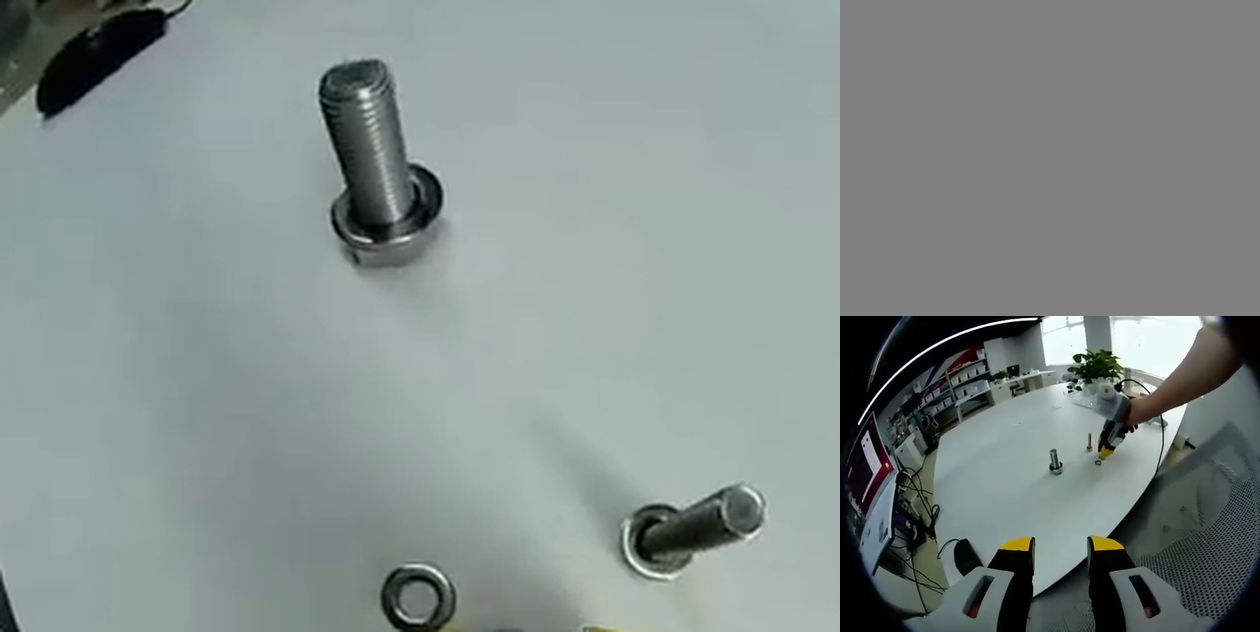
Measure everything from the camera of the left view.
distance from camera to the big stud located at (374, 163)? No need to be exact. Maybe 14 cm.
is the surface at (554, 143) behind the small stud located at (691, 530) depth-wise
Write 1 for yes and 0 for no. 1
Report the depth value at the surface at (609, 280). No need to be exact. Approximately 16 cm.
